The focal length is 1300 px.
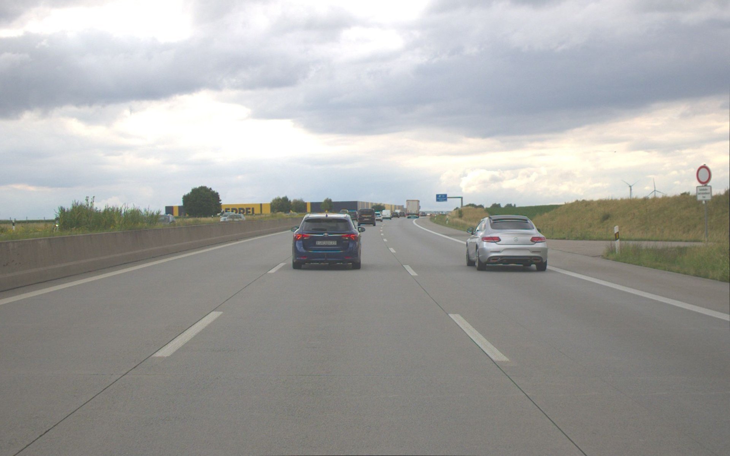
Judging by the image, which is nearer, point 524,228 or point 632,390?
point 632,390

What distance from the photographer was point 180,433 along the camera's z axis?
8.98 metres

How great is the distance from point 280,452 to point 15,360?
18.6 feet

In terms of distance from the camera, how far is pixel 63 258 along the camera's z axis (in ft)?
93.0

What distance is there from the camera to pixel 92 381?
1165 centimetres

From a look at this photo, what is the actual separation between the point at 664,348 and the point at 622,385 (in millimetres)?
3571

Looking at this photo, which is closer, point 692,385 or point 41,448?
point 41,448

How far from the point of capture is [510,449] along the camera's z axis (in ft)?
27.8

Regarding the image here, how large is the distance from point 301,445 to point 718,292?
1832 cm

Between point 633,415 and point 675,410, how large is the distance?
457 millimetres

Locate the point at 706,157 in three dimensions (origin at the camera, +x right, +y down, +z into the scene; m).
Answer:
(13.32, -2.55, 50.53)

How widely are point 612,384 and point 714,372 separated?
5.03ft

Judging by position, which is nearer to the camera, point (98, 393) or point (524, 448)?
point (524, 448)

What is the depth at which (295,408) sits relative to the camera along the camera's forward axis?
33.4 ft

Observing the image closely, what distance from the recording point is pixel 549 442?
8.77 m

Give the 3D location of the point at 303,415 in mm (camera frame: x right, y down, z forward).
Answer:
(-444, 1444, 9846)

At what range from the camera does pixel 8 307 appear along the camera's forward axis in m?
20.3

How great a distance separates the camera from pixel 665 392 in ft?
36.8

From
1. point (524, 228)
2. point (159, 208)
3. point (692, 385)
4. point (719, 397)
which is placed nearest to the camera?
point (719, 397)

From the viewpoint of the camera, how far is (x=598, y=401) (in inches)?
418

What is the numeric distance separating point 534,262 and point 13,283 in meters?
13.0

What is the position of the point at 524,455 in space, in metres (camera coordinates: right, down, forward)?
(1.03, 1.46, 8.28)

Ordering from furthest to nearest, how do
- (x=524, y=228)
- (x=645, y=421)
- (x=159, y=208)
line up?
(x=159, y=208), (x=524, y=228), (x=645, y=421)
